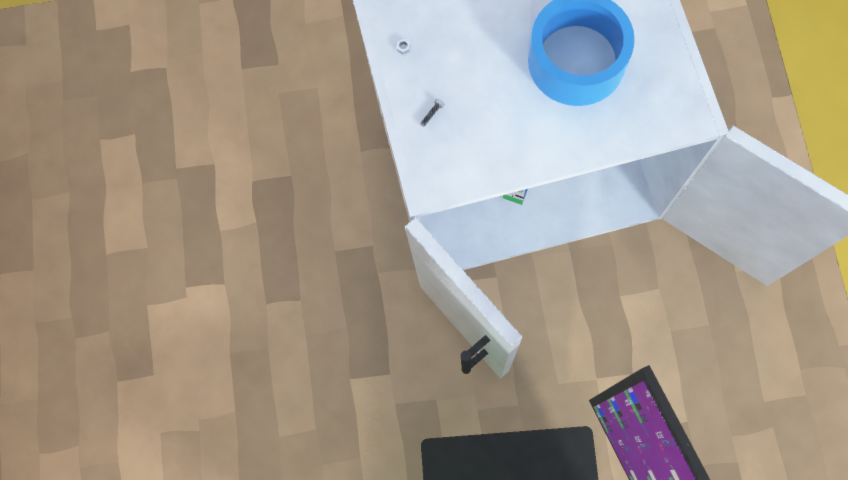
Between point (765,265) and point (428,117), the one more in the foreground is point (428,117).
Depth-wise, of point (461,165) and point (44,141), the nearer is point (461,165).
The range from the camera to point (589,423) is 1082 mm.
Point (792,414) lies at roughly 1073 mm from the camera.
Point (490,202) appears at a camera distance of 1148 mm.
